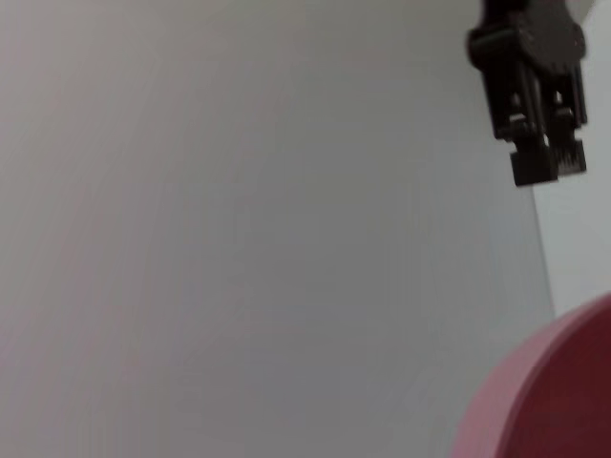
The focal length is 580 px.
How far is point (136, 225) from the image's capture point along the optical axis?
523 millimetres

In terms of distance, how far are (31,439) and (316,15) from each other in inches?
19.17

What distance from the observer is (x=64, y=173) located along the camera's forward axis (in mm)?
515

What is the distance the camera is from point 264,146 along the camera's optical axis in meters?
0.57

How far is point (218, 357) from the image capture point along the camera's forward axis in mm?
523

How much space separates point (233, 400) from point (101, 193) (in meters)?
0.22

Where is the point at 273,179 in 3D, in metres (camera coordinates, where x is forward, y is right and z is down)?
(0.569, -0.025, -0.051)

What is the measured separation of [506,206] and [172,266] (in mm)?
378

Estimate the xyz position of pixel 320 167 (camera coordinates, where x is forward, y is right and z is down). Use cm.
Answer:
(58.9, 2.1, -6.5)

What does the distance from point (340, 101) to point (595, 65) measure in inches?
9.73

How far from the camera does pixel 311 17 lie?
622mm

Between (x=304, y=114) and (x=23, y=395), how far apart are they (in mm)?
360

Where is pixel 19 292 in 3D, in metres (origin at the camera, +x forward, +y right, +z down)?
(0.490, -0.233, 0.051)

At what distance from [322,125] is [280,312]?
7.77 inches

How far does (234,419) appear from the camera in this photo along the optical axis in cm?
52.9

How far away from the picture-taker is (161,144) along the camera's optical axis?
1.789ft

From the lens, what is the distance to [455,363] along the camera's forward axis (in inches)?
23.85

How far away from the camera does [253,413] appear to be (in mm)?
535
